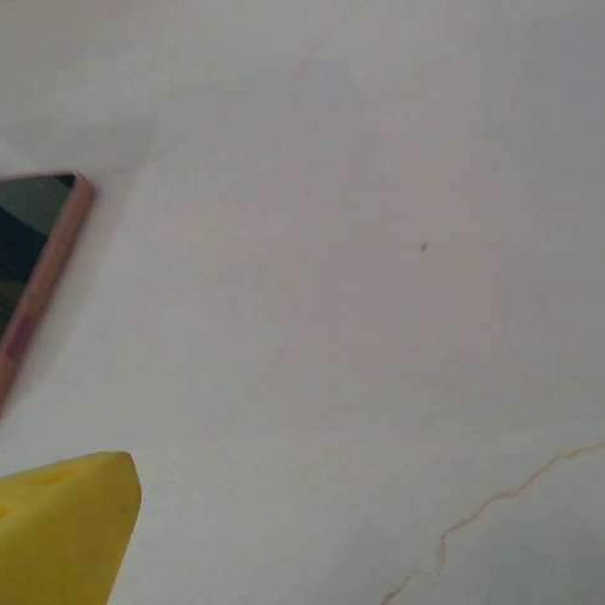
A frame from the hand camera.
What is the depth value of the phone @ <30, 214> in centimetres? Answer in JSON.

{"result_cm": 26.1}

Q: lateral offset of the phone @ <30, 214> from the end effector's fingertips. I need it in centimetres. Answer in JSON. Positive means right.

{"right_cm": -18.8}

